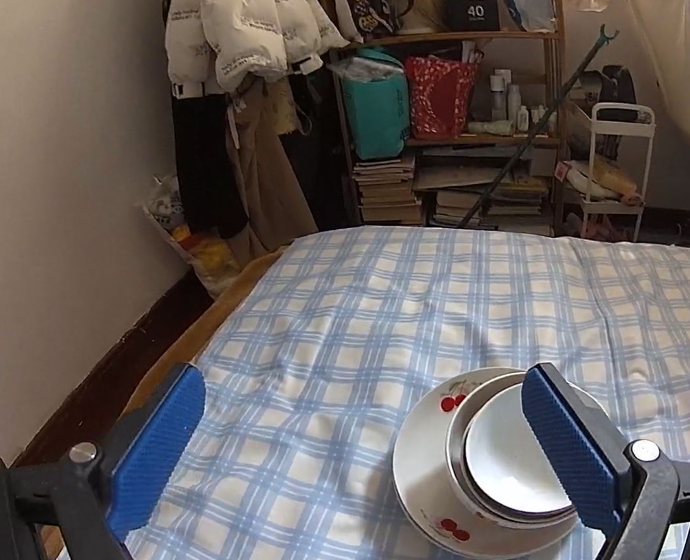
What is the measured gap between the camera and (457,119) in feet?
3.518

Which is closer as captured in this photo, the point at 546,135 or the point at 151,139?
the point at 546,135

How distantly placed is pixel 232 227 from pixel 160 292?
0.379m

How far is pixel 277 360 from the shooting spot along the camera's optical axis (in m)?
0.483

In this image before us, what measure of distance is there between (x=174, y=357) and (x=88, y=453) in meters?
0.619

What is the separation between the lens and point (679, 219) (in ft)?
3.873

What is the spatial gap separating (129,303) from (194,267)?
0.839 ft

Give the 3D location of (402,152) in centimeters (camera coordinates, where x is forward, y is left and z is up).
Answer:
(120.4, -18.0, 40.2)

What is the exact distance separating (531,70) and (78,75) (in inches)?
56.71

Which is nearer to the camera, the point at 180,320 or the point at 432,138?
the point at 432,138

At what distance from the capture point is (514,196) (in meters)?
1.166

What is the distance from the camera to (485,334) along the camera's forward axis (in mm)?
447

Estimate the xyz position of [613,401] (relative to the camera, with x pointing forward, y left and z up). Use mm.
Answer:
(335, -277, -133)

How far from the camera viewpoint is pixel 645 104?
3.288 feet

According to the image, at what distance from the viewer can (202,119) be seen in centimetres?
101.0

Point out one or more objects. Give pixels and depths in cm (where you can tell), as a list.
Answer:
- cluttered shelf (454,124): 108.4 cm
- white cart (615,170): 89.3 cm
- wall (14,157)
- blue checked cloth (370,325): 49.6 cm

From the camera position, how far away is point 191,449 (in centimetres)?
38.8

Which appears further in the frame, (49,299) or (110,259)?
(110,259)
